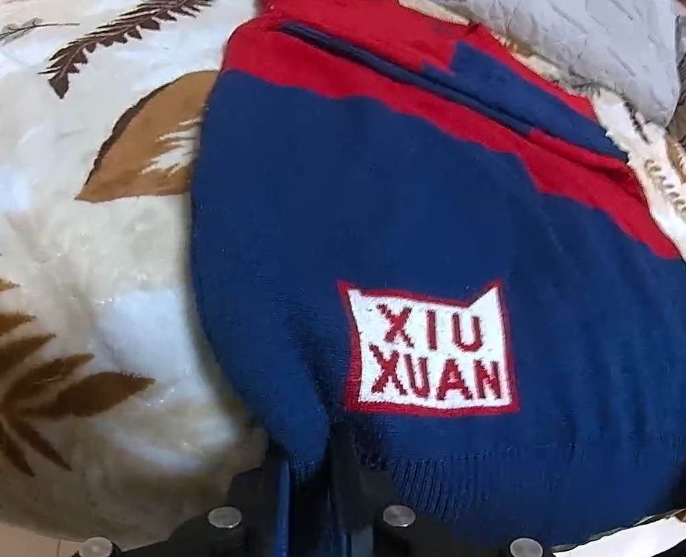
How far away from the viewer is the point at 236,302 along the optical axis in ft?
0.412

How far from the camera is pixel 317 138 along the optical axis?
0.187 metres

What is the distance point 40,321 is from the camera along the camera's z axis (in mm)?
107

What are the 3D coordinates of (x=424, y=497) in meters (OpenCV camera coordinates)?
(0.028, 0.070, 0.121)

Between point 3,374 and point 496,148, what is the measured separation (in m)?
0.294

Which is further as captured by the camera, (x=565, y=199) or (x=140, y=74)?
(x=565, y=199)

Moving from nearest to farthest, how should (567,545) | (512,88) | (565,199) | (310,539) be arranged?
(310,539) < (567,545) < (565,199) < (512,88)

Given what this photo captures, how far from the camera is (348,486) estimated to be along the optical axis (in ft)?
0.283

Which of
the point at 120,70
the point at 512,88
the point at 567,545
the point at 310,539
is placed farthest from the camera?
the point at 512,88

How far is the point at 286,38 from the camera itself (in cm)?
24.3

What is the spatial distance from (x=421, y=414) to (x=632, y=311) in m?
0.174

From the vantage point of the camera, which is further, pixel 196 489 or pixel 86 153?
pixel 86 153

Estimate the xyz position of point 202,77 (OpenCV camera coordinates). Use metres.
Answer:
(-0.076, -0.117, 0.208)

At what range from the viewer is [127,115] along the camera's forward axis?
0.171 m

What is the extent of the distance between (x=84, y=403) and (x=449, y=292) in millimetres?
139

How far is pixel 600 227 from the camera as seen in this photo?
0.784 ft

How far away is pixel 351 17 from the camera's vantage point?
29.3 centimetres

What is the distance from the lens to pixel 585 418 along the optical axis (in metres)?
0.157

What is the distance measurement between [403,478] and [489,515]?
43 mm

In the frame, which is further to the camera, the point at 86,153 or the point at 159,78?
the point at 159,78

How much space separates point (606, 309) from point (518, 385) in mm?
100

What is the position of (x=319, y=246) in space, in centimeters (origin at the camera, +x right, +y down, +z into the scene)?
(-0.8, -1.2, 15.1)
